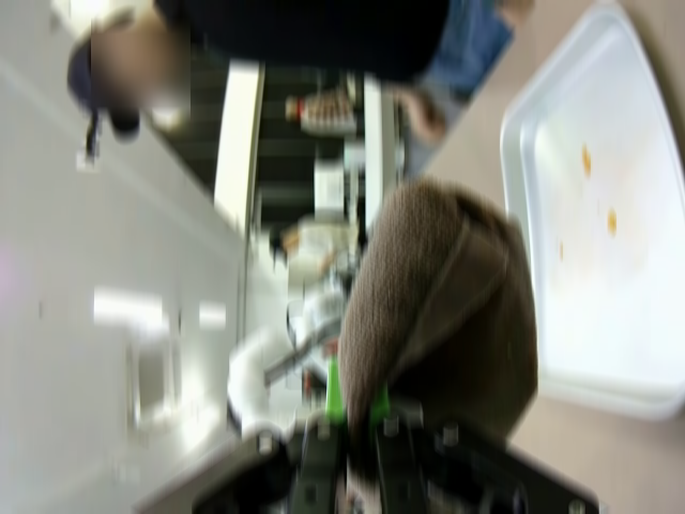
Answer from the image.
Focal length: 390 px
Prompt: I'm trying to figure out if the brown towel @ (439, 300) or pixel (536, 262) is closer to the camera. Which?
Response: The brown towel @ (439, 300).

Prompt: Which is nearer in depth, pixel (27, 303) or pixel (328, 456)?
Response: Pixel (328, 456).

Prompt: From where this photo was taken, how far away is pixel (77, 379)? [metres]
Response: Roughly 1.87 m.

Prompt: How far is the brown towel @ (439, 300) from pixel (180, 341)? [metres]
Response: Roughly 3.80 m.

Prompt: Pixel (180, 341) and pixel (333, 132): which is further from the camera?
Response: Pixel (333, 132).

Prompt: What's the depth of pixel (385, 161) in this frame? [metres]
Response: Roughly 2.04 m.

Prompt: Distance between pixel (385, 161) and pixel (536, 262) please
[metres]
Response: Roughly 1.67 m.

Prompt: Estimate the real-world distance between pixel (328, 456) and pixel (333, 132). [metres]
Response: Roughly 6.16 m.

